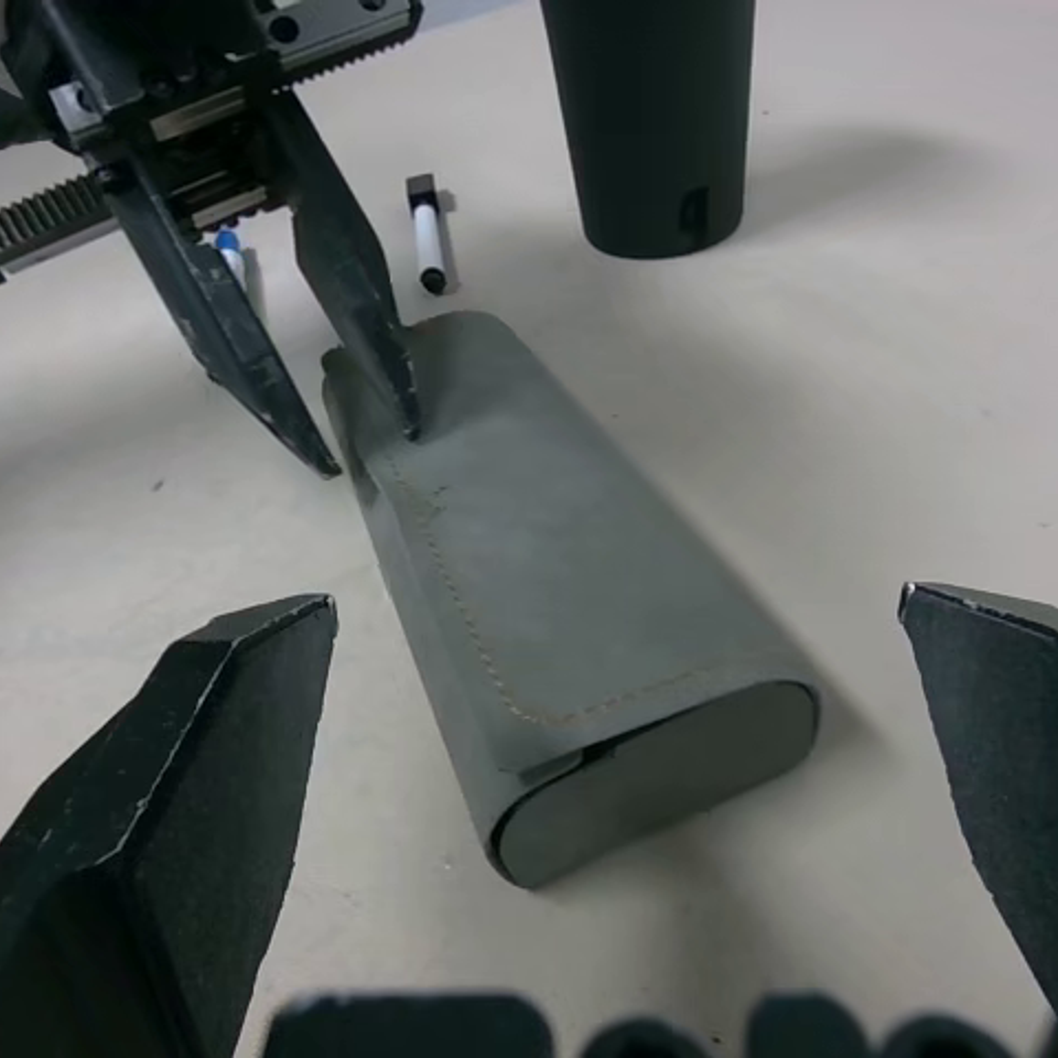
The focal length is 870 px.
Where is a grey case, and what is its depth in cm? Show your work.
Pixel: (554, 596)
Endpoints: (405, 630), (688, 527)
Size in the image = √((688 − 405)² + (630 − 527)²) = 301 px
Real size ≈ 5.2 cm
Distance from the camera = focal length × real size / size in the image = 870 × 5.2 / 301 = 15.0 cm
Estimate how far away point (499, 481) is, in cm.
16.7
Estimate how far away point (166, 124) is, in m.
0.178
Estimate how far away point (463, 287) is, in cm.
29.1
